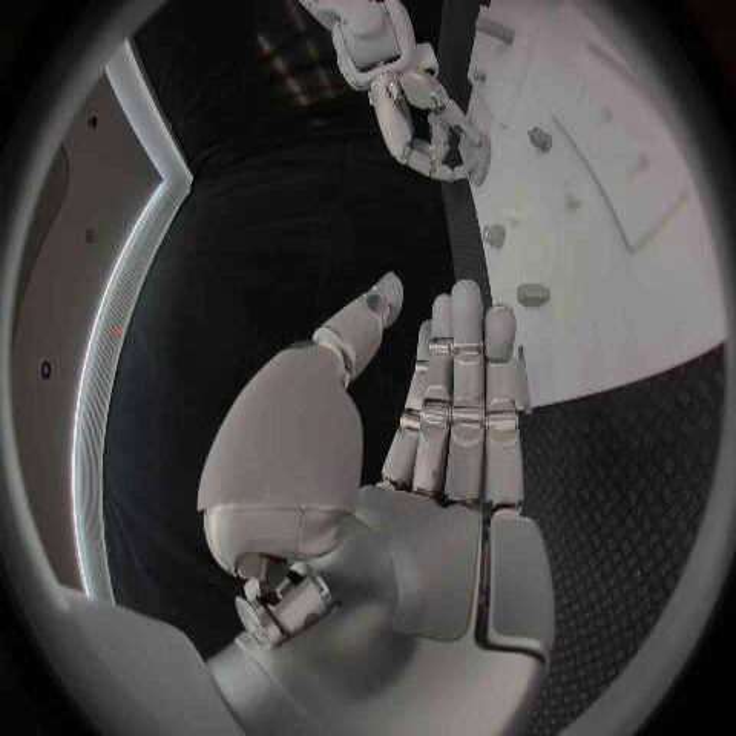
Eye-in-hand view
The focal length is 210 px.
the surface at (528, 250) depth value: 6.0 in
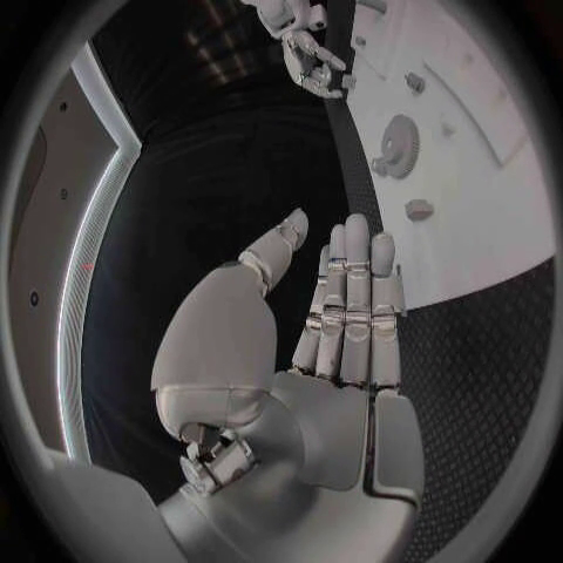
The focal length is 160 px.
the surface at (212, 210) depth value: 27.1 in
